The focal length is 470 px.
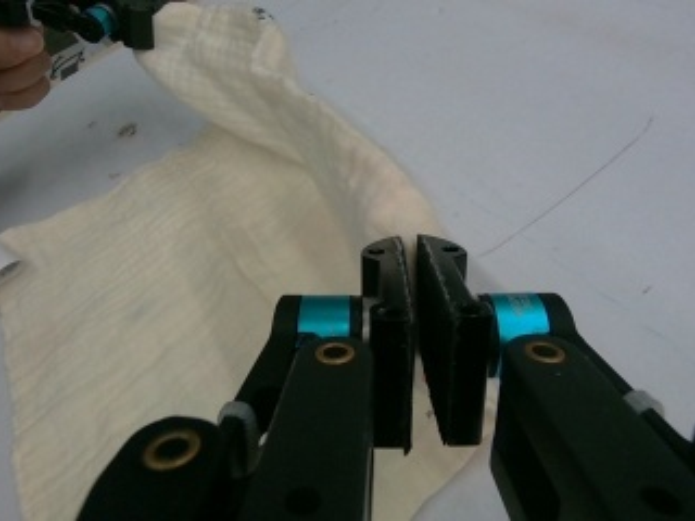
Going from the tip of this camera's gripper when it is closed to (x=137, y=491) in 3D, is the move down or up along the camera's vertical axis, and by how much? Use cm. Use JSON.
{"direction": "down", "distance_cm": 1.7}

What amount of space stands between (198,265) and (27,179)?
22.9cm

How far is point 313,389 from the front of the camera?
6.1 cm

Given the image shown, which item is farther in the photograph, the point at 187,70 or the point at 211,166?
the point at 211,166

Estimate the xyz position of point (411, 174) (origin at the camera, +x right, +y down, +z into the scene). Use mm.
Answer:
(35, -46, 254)

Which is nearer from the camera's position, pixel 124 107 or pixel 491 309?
pixel 491 309

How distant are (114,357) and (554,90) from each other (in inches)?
10.86

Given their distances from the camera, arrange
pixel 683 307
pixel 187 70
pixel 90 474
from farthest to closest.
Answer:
pixel 187 70, pixel 90 474, pixel 683 307

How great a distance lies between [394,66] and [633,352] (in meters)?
0.239

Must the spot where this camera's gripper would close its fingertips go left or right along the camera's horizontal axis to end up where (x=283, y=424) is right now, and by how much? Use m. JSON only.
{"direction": "left", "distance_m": 0.019}

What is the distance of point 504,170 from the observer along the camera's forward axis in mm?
236

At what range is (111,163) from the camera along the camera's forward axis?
36.0cm

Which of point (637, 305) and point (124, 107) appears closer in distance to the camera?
point (637, 305)

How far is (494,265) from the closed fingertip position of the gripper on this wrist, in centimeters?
10.7

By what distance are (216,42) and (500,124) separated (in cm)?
16.2

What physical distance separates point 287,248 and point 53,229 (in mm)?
191

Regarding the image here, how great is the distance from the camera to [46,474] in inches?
8.38

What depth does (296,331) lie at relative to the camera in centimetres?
8.1

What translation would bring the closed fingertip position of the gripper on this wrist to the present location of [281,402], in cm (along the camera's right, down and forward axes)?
(-2.0, 1.1, -5.4)

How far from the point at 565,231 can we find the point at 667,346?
0.062 metres

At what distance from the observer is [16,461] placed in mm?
222

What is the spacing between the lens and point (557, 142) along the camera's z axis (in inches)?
9.30

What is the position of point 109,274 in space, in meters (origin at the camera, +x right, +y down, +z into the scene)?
(-0.141, 0.008, 0.283)

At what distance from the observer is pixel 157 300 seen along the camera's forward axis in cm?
25.7

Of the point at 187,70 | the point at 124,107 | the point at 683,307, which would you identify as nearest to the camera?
the point at 683,307

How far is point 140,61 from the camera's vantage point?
11.11 inches

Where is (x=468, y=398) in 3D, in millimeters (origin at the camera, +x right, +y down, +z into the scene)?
(20, 23, 78)
